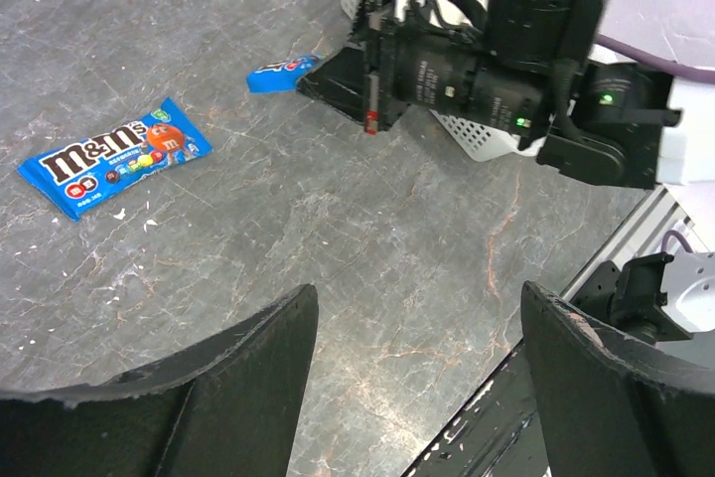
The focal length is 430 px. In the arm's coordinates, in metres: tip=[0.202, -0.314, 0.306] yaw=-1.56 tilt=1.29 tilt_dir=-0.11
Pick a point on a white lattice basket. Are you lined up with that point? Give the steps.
White lattice basket: pixel (488, 143)
Where the gripper would land if it went straight down: (301, 368)
Gap right in the picture: about 0.178 m
Gap up in the picture: about 0.251 m
Picture right, in the arm's axes = (cos(yaw), sin(yaw)) = (cos(-1.56), sin(-1.56)) = (0.011, -1.000)
Picture up, in the arm's axes = (-sin(yaw), cos(yaw)) = (1.000, 0.011)
Move = gap right * picture right + gap up * picture up = 0.178 * (0.011, -1.000) + 0.251 * (1.000, 0.011) = (0.253, -0.175) m
Target = tip + move = (0.202, -0.314) + (0.253, -0.175) = (0.455, -0.489) m
Distance to move = sqrt(0.253^2 + (-0.175)^2) = 0.308 m
Lined up (within 0.02 m)? 0.308 >= 0.02, so no
